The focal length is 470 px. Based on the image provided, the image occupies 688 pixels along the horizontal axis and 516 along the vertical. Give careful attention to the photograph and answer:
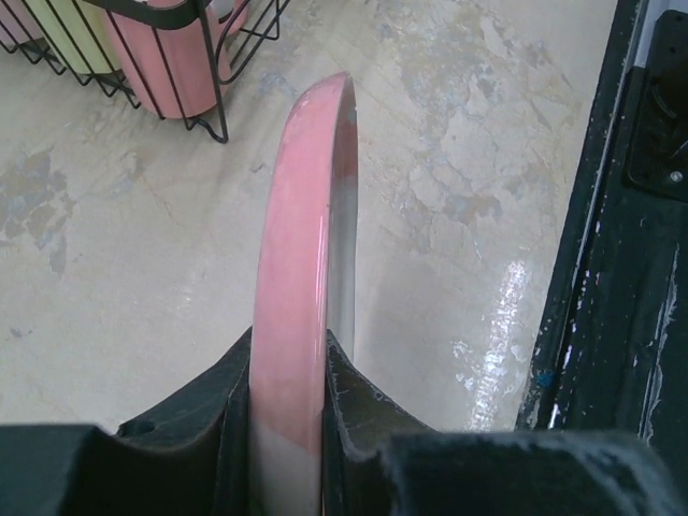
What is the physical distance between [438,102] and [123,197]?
288 mm

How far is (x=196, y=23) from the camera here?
0.278 metres

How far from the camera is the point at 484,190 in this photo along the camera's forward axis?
39.9 centimetres

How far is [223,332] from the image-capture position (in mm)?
346

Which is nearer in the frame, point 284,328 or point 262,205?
point 284,328

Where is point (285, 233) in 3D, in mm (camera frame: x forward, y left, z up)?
(99, 13, 5)

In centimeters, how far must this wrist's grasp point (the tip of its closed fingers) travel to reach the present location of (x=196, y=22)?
22.7

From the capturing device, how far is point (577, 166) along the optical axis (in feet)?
1.353

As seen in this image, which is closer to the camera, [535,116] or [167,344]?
[167,344]

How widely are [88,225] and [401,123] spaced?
280 mm

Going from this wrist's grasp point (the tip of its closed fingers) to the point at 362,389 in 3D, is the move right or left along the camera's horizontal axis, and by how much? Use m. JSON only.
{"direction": "right", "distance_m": 0.020}

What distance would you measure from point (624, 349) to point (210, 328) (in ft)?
1.021

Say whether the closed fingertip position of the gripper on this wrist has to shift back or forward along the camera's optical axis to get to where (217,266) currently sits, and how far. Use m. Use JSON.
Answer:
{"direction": "forward", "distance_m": 0.216}

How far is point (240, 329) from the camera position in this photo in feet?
1.141

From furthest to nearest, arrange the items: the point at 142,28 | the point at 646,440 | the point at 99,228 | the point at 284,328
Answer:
the point at 99,228 > the point at 646,440 > the point at 142,28 > the point at 284,328

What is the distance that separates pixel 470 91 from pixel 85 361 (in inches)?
15.60

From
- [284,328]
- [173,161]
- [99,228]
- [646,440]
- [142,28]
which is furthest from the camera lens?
[173,161]

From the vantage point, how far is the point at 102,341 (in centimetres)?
33.8

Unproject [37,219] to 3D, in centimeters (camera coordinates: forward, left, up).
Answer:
(36.6, 25.3, 3.1)

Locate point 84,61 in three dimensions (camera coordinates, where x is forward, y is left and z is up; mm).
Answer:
(359, 209, 158)

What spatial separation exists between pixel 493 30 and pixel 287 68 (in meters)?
0.204

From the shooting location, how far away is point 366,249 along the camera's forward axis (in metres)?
0.375

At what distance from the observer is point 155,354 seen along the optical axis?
1.108 feet

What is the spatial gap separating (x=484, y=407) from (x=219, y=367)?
284mm

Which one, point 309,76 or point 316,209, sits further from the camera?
point 309,76

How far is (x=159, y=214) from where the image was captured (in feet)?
1.227

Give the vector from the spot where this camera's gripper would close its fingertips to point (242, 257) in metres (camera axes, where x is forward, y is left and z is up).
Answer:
(0.219, 0.065, 0.025)
